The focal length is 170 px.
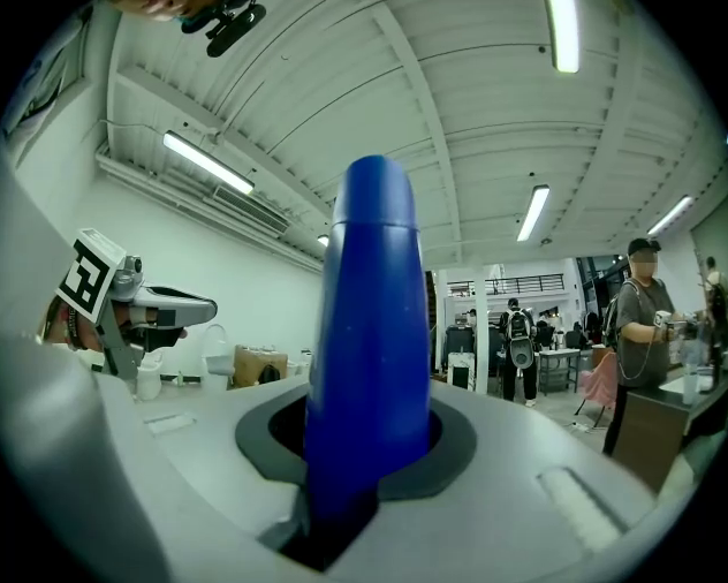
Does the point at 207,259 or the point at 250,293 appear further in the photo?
the point at 250,293

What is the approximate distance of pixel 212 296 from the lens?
224.6 centimetres

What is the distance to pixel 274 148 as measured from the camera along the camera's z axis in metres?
1.385

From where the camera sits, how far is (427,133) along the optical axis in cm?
118.9

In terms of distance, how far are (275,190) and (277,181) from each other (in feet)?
1.438

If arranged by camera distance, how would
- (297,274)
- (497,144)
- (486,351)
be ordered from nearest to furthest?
(497,144)
(486,351)
(297,274)

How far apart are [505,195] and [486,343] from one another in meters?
2.474

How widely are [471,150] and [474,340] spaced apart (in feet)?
10.838

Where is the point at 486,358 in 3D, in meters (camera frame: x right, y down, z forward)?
(2.216, 1.233, 2.680)

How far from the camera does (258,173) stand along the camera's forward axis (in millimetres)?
1694

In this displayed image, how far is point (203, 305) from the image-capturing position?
15.1 centimetres

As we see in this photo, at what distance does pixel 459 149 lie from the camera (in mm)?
1279

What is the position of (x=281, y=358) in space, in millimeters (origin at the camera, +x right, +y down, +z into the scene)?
(-1246, 1028, 2421)

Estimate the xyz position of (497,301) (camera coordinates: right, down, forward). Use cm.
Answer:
(520.4, 41.1, 587.3)

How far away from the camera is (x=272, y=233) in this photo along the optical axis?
8.688 feet

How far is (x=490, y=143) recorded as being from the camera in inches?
44.02

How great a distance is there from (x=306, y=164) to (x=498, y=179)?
218.7 centimetres

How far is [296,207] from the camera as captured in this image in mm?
2384

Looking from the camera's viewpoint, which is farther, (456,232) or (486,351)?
(486,351)

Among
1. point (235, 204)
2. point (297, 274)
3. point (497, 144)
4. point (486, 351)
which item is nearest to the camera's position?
point (497, 144)

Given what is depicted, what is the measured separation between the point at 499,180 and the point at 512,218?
0.885 meters

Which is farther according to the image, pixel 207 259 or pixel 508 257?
pixel 508 257

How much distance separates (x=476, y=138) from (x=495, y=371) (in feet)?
12.283
